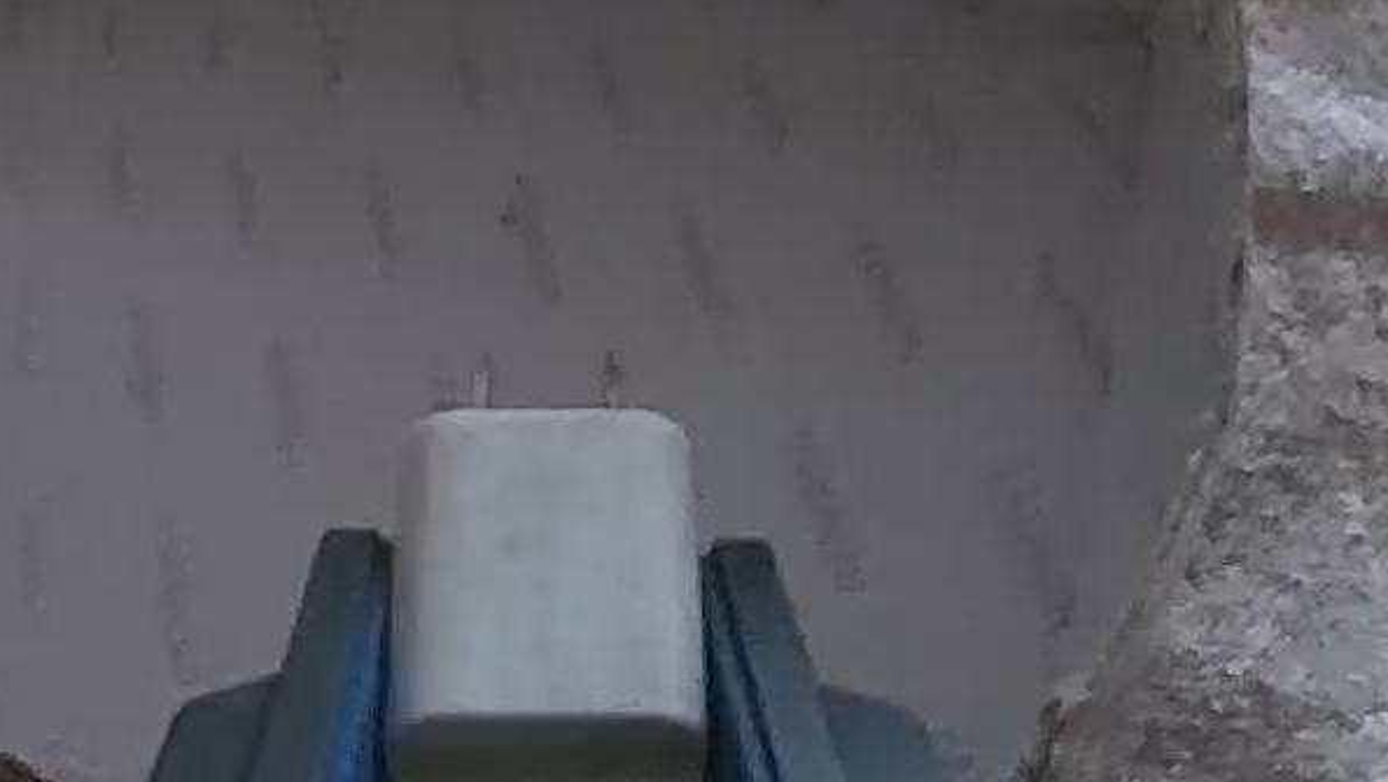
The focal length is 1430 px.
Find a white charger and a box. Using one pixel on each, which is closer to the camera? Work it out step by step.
White charger: at (542, 549), depth ≈ 10.9 cm
Box: at (269, 1), depth ≈ 27.0 cm
Comparison: 10.9 < 27.0
Answer: white charger
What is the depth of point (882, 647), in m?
0.16
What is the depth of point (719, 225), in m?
0.21
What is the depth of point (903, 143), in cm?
21.1
